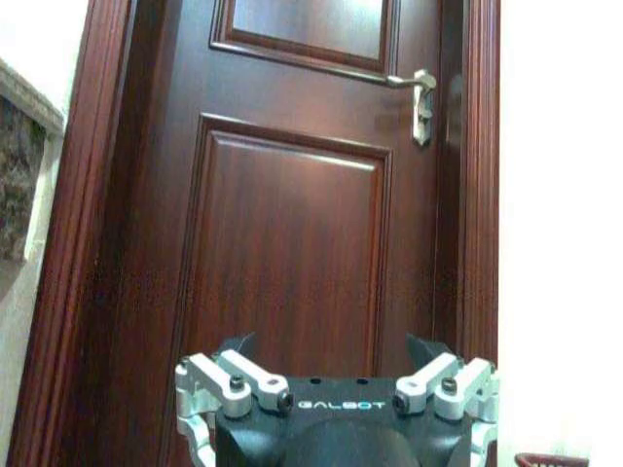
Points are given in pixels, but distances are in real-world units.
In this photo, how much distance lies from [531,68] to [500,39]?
0.288 ft

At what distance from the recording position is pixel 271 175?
74.8 cm

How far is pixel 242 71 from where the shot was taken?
767 millimetres

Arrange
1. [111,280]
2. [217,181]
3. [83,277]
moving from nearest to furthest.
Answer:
[83,277], [111,280], [217,181]

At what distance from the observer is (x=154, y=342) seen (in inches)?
26.87

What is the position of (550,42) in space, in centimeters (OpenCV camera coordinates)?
(56.6, -35.7, 75.6)

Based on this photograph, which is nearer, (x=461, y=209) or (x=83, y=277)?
(x=83, y=277)

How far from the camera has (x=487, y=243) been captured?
0.646 metres

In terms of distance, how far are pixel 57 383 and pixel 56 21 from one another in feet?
1.700

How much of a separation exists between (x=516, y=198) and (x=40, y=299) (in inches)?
37.71

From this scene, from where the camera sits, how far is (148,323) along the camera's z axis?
684 millimetres

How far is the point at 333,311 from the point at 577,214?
22.65 inches

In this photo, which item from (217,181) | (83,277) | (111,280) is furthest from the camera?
(217,181)

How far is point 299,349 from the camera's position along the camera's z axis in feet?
2.358

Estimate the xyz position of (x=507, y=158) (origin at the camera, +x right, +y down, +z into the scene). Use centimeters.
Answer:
(42.9, -13.7, 70.2)

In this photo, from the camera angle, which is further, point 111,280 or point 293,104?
point 293,104

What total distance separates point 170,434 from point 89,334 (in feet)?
0.744

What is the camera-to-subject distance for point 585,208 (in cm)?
71.1

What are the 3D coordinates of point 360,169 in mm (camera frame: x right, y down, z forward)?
(110, -127, 772)

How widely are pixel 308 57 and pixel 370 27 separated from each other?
0.179m

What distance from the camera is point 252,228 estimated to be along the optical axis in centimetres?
73.2

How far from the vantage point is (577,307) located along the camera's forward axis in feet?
2.231

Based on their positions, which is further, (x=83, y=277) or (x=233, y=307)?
(x=233, y=307)
